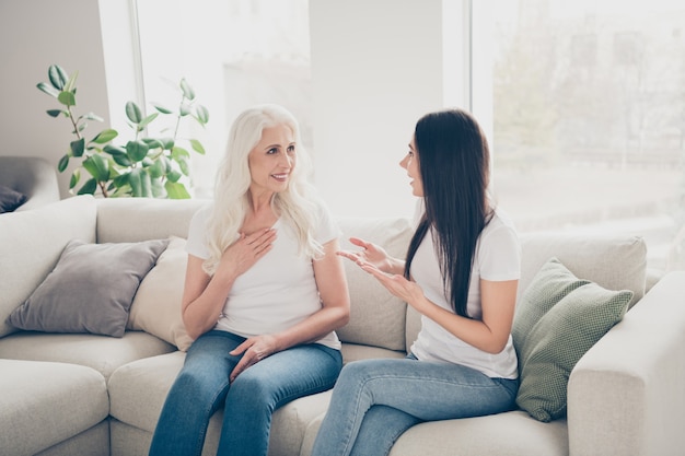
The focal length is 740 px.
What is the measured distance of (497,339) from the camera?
5.74 ft

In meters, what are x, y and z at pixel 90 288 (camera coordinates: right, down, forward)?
(-0.88, 0.21, 2.59)

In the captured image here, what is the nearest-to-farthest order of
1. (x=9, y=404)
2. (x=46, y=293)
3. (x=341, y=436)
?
1. (x=341, y=436)
2. (x=9, y=404)
3. (x=46, y=293)

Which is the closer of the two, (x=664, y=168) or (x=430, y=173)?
(x=430, y=173)

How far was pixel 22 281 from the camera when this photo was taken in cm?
266

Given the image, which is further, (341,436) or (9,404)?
(9,404)

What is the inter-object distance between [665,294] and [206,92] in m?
3.03

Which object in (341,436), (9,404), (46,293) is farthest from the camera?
(46,293)

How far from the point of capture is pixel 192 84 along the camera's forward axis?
14.5ft

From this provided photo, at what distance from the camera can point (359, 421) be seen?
5.67ft

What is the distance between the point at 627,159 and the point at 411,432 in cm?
175

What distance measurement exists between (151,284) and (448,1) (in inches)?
64.7

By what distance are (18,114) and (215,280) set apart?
2.80 m

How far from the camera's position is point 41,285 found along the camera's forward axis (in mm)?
2639

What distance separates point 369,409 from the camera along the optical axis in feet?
5.82

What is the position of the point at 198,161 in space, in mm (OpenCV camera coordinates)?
(-863, -400, 4449)

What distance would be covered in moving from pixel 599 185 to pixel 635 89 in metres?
0.41

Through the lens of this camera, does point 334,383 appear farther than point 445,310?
Yes

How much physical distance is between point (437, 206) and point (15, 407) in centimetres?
128

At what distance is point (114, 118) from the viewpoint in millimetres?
4191

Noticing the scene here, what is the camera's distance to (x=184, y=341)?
2422 millimetres

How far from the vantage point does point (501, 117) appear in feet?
10.7

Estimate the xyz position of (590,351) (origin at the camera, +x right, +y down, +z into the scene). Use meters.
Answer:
(0.55, 0.28, 1.66)
